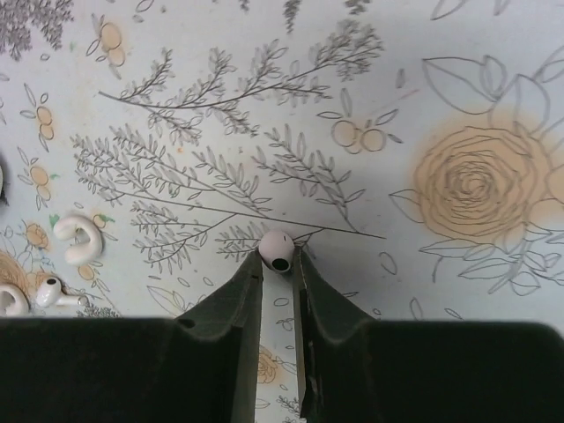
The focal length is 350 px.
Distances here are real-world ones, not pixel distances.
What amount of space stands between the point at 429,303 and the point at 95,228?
0.171 m

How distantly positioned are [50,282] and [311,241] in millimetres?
179

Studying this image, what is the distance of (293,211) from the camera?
14.5cm

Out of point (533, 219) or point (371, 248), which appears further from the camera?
point (371, 248)

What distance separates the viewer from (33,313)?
246 mm

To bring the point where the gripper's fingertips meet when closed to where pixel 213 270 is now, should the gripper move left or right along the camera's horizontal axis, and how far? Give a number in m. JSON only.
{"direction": "left", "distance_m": 0.033}

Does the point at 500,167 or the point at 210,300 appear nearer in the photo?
the point at 210,300

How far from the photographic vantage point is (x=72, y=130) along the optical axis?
16.9 centimetres

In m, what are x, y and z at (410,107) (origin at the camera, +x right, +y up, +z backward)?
(0.043, 0.036, -0.115)

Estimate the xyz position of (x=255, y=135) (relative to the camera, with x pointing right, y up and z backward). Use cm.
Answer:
(-1.1, 3.2, -13.8)

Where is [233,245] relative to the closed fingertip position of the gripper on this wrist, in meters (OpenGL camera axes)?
(-0.022, 0.005, -0.013)

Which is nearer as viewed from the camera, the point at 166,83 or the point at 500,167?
the point at 500,167

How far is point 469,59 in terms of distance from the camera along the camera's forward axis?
105mm

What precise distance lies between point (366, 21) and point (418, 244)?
8.1cm

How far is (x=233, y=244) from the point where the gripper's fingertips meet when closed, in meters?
0.025

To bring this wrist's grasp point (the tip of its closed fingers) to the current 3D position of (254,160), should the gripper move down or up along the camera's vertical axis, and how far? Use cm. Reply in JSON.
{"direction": "up", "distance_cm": 4.1}

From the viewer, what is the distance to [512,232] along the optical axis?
119 mm

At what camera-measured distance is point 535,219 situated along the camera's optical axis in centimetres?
11.5

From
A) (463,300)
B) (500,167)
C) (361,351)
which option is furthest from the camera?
(463,300)

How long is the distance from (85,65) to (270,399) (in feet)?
0.636

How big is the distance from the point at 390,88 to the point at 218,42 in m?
0.066

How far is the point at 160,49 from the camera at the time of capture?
13.8 centimetres

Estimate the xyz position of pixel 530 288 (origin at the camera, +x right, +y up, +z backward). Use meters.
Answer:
(0.090, -0.027, -0.124)

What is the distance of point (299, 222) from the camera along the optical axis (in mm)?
146

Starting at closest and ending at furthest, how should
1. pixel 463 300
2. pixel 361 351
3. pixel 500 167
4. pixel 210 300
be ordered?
pixel 361 351
pixel 210 300
pixel 500 167
pixel 463 300

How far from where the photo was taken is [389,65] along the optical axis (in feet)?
0.370

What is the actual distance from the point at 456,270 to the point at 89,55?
0.177 metres
